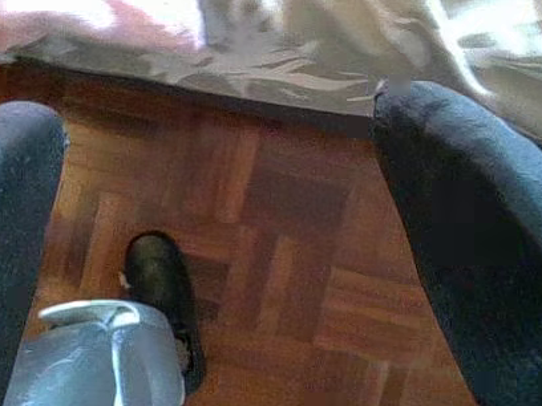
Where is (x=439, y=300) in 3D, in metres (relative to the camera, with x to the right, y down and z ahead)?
(0.025, 0.015, 0.085)

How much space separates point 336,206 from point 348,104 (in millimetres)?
325

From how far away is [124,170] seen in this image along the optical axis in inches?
26.64

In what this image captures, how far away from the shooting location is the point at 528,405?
0.069 meters

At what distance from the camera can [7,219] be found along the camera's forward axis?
2.69 inches

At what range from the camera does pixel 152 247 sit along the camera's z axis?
0.673m

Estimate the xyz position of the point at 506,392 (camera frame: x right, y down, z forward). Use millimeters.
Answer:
(29, 24, 72)

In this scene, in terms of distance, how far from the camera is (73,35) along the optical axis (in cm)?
24.2

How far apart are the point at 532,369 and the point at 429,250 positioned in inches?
0.94

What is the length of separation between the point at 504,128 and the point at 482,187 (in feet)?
0.038

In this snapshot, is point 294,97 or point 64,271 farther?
point 64,271

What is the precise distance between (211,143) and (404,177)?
60.3 cm

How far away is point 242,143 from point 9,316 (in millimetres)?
625

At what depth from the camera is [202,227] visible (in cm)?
69.9

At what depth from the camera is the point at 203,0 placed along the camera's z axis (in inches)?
10.86

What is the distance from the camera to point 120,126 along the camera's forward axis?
0.669m

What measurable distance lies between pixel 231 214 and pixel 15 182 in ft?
2.071

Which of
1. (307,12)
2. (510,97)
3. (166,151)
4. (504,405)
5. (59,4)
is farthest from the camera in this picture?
(166,151)

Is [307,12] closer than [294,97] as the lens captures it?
Yes

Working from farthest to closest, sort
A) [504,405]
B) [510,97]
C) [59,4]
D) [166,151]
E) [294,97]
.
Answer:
1. [166,151]
2. [294,97]
3. [510,97]
4. [59,4]
5. [504,405]

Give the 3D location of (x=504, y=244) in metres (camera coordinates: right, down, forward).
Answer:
(0.028, 0.005, 0.069)

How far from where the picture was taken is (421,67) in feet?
1.034
